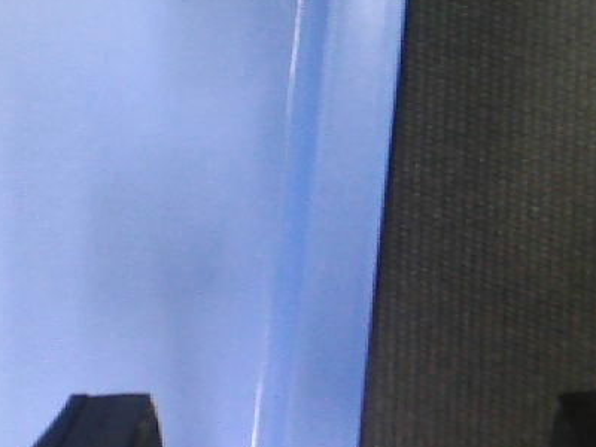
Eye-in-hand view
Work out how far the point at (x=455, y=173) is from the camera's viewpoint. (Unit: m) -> 0.191 m
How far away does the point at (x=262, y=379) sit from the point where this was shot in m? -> 0.193 m
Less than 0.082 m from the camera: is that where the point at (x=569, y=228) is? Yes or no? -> no
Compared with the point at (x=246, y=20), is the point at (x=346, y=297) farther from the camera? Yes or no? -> no
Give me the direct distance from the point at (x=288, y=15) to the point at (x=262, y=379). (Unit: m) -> 0.096 m
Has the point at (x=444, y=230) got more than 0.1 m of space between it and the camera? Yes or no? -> yes
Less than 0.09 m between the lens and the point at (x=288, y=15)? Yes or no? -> no
